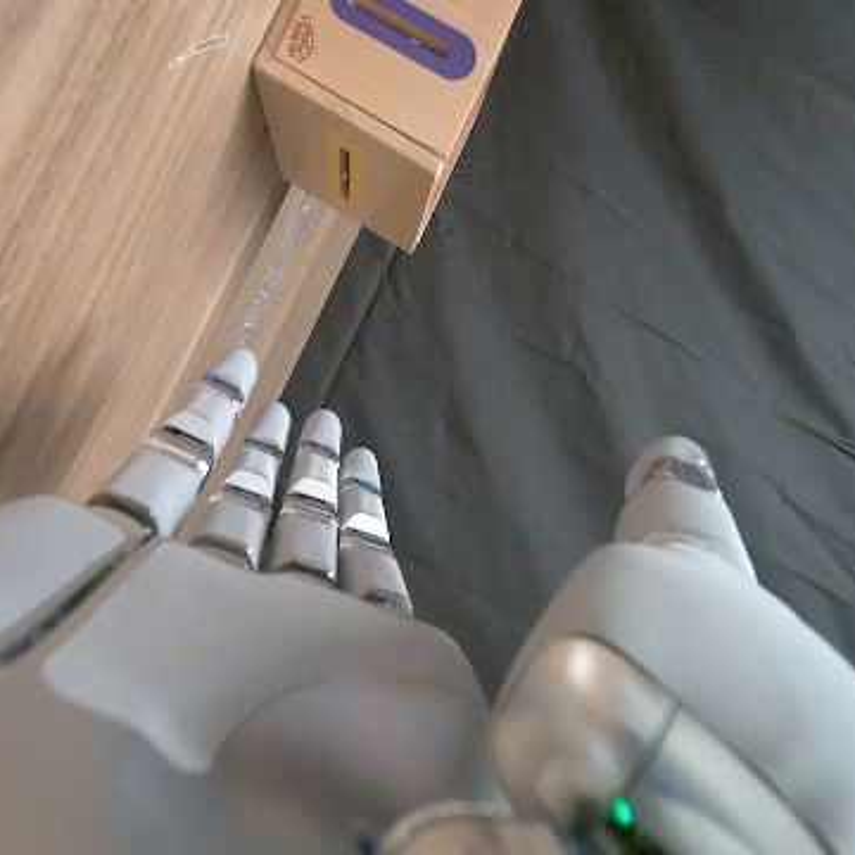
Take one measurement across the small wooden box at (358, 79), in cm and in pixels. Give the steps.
True size ≈ 9.3 cm
Opposite edges: (263, 38), (468, 127)
Size in pixels = √((468 - 263)² + (127 - 38)²) = 223 px
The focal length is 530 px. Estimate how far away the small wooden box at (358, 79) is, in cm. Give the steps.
Distance from the camera = focal length · true size / size in pixels = 530 · 9.3 / 223 = 22.1 cm
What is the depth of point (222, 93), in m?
0.212
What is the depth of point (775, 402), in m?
0.697
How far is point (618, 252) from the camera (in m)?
0.687
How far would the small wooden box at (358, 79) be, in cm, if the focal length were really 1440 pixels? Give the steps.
Distance from the camera = focal length · true size / size in pixels = 1440 · 9.3 / 223 = 60.1 cm
